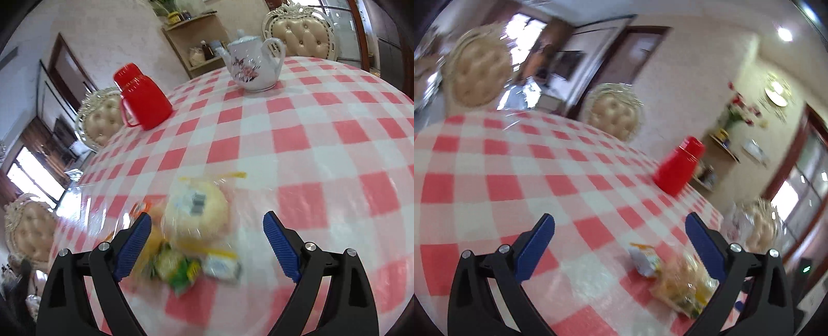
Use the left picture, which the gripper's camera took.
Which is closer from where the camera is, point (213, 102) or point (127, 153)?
point (213, 102)

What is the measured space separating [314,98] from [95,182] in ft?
2.16

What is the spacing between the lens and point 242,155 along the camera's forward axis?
0.777 ft

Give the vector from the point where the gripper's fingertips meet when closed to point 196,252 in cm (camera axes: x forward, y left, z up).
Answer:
(1.8, 1.2, -4.5)

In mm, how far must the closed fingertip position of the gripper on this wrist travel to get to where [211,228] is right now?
21

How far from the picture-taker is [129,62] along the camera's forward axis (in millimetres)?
945

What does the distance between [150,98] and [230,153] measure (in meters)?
0.34

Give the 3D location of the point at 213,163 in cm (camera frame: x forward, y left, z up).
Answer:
(25.2, -1.0, 1.3)

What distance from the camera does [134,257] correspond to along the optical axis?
0.08m

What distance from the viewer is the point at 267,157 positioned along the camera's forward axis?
21.2 cm

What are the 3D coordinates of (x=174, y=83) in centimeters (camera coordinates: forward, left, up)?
(104.7, 24.6, 66.6)

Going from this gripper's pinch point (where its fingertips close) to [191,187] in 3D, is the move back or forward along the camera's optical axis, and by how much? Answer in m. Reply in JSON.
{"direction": "forward", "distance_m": 0.049}

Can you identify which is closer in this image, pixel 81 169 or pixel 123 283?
pixel 123 283

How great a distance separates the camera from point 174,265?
0.14 meters

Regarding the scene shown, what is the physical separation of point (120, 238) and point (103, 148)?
794 mm

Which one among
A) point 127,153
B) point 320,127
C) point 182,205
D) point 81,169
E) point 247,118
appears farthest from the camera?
point 81,169

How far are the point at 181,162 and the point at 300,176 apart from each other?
203 mm

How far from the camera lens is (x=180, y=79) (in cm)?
101.2

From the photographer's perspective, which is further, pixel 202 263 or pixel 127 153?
pixel 127 153

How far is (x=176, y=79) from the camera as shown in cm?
101.5

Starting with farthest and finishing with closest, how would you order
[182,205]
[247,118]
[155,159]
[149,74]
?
[149,74]
[155,159]
[247,118]
[182,205]

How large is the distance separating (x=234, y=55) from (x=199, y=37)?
0.95 metres

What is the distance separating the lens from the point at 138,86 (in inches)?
16.00

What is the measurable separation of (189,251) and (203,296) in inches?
2.07

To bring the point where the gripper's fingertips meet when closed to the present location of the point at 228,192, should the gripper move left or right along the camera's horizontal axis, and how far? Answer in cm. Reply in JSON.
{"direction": "right", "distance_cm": 2.6}

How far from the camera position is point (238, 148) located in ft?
0.82

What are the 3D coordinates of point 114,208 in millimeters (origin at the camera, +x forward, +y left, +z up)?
(294, 199, -77)
